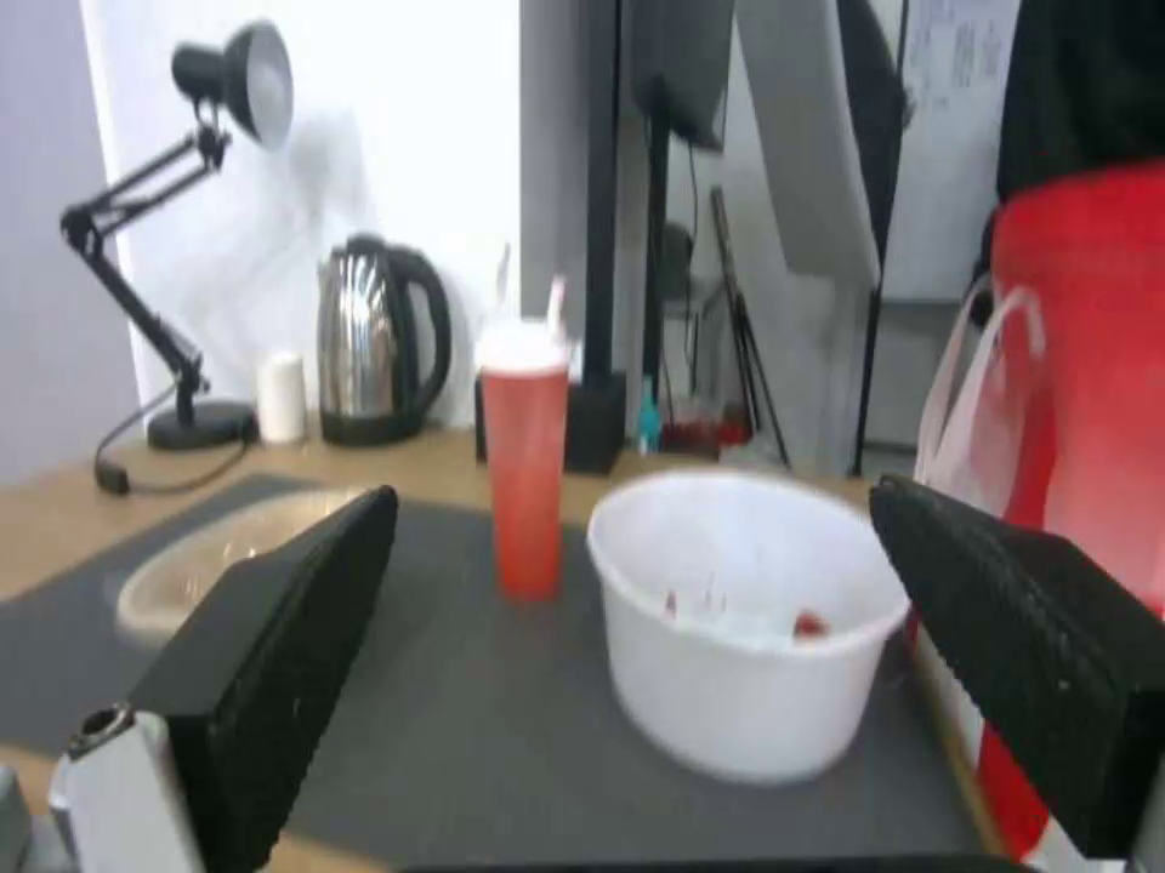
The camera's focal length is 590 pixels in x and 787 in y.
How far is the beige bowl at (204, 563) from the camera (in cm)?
48.8
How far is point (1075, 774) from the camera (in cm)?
7.5
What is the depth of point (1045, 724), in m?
0.08
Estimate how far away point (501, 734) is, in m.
0.41
